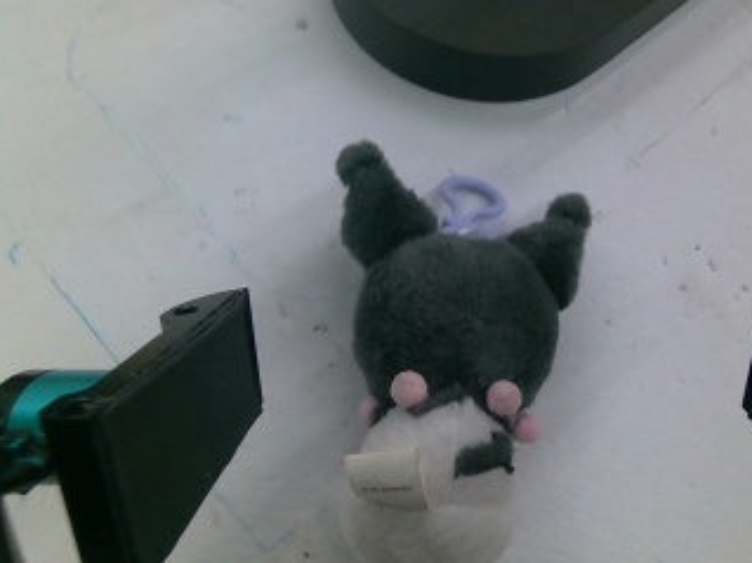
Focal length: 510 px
is the curled paper tag at (385, 479) over 3 cm wide
Write 1 for yes and 0 for no.
0
What depth does the camera see the grey toy at (465, 297) at? Roughly is fine.
14 cm
